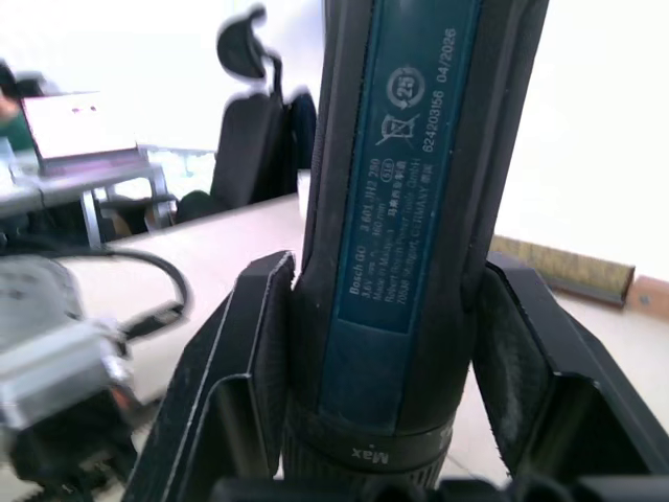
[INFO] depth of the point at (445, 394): 7.8 cm
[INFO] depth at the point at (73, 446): 16.5 cm
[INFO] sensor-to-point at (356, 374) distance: 7.6 cm
